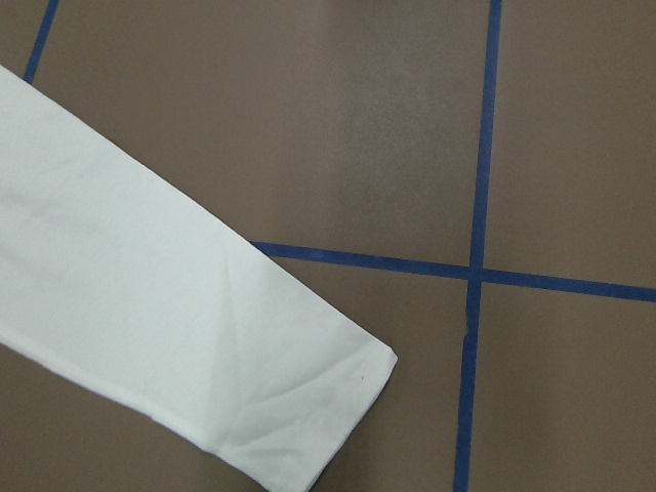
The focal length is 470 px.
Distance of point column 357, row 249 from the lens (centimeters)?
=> 36.2
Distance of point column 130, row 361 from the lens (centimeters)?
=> 35.2
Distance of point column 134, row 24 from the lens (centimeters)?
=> 42.3
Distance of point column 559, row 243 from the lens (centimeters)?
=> 35.2
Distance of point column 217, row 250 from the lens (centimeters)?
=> 36.7
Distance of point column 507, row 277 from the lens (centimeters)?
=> 34.9
